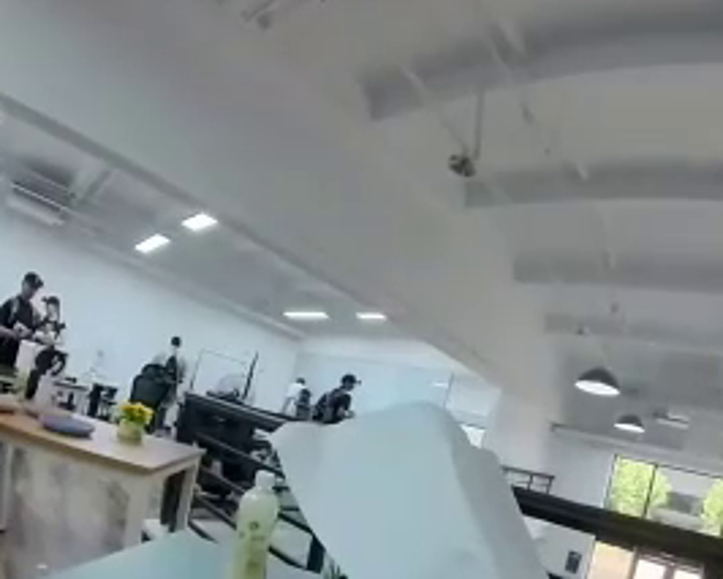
1. What distance is pixel 675,218 from the camera at? Report lengths in metres. Tell me briefly.
It's 3.41 m away.
2. So how much further back is pixel 691,433 than pixel 607,110, then? Report lengths in metres. Tell me briefly.
About 1.81 m.
3. camera to pixel 218,319 distance pls
Report lengths in metres. Tell me briefly.
Roughly 5.93 m from the viewpoint.
4. I want to know how far pixel 566,55 is from the camera. Report lengths in metres. Tell me briefly.
It's 2.51 m away.
